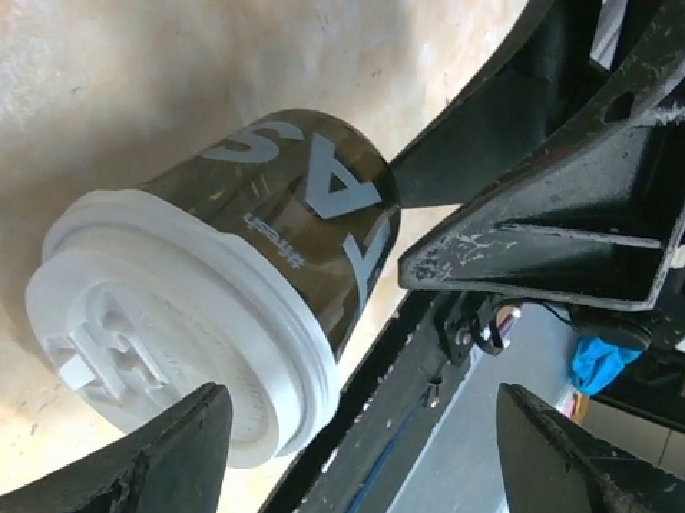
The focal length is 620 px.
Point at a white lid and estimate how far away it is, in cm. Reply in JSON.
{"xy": [166, 313], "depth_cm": 14.1}
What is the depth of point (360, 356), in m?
0.363
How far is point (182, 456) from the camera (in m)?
0.110
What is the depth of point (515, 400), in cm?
13.1
